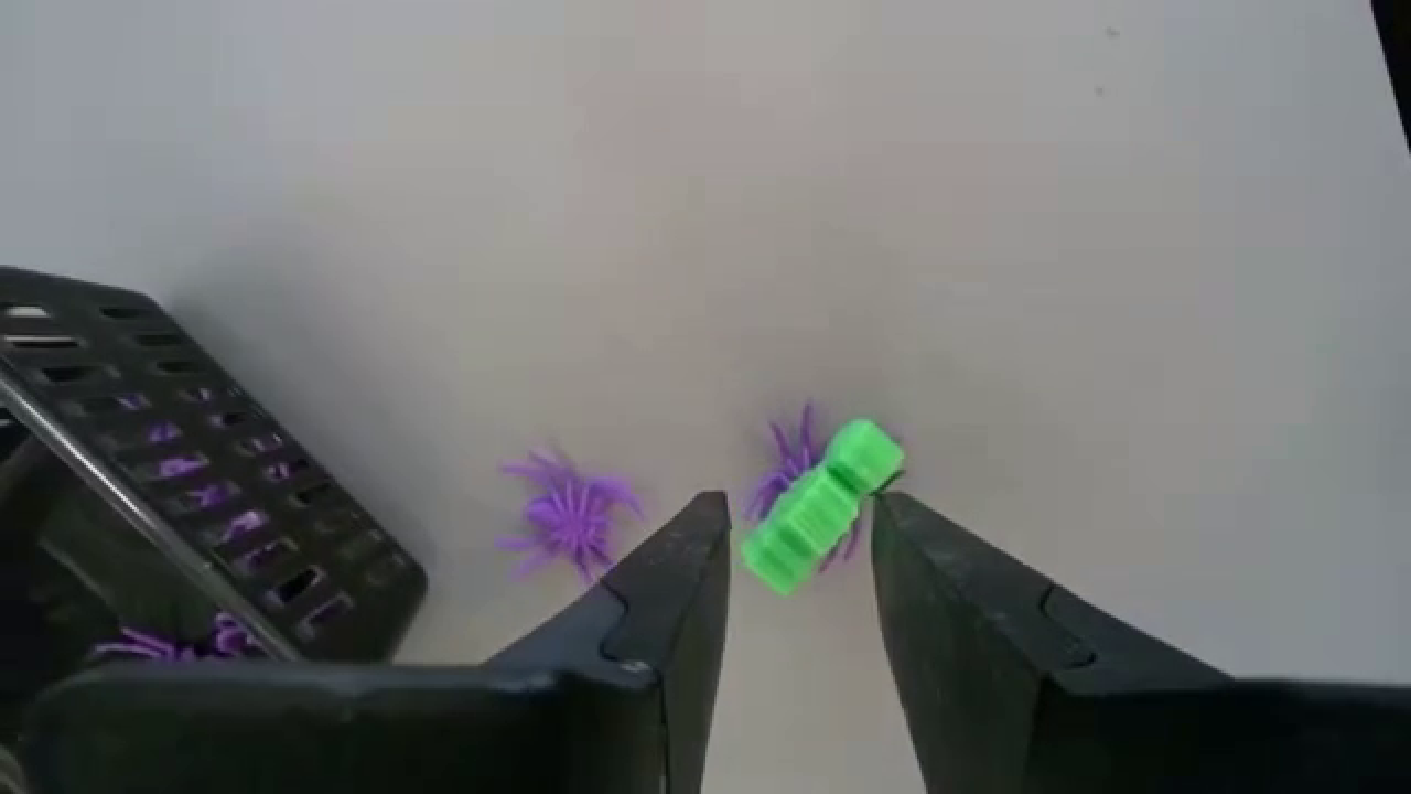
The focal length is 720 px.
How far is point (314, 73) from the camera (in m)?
0.144
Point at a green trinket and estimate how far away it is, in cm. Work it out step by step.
Location: (816, 506)
Opposite edges: (759, 577), (887, 433)
Apparent span = sqrt((887 - 759)**2 + (577 - 433)**2) = 193 px
True span ~ 3.6 cm
Depth = focal length * true span / apparent span = 720 * 3.6 / 193 = 13.4 cm
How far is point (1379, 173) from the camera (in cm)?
13.1
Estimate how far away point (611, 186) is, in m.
0.144
